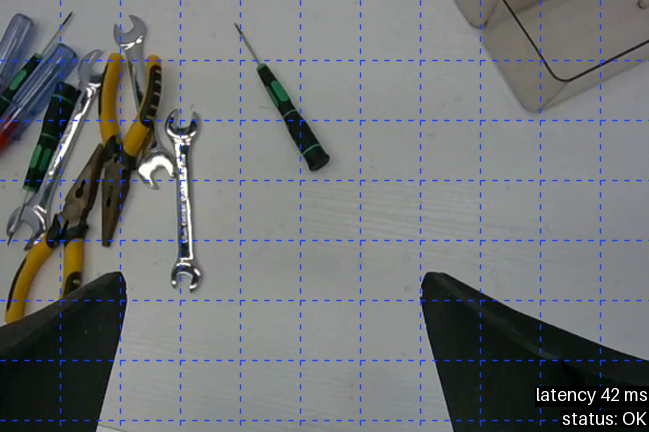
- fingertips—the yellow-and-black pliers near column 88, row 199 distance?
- 30 centimeters
